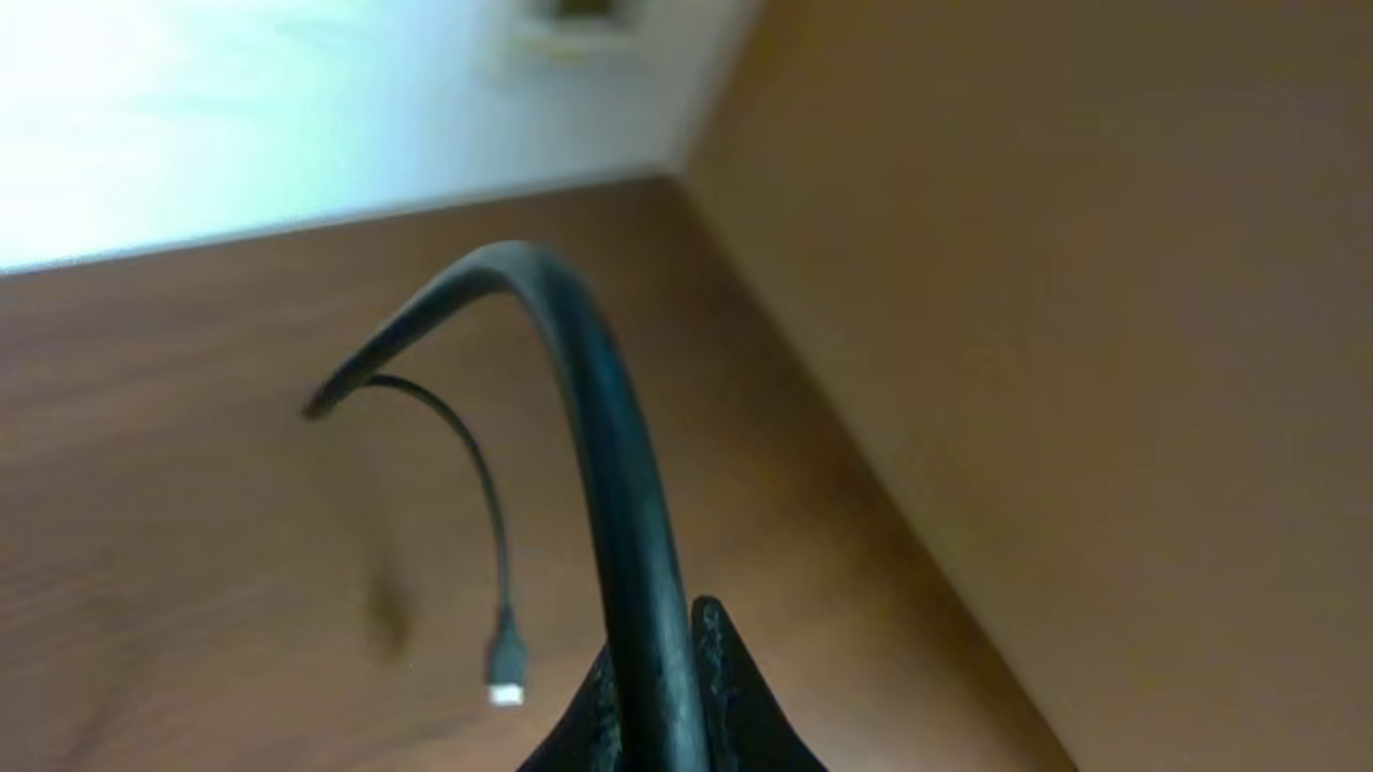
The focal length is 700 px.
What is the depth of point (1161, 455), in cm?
47.0
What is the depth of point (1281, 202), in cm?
37.9
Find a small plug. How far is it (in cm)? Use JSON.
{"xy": [507, 646], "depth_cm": 47.9}
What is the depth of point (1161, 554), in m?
0.488
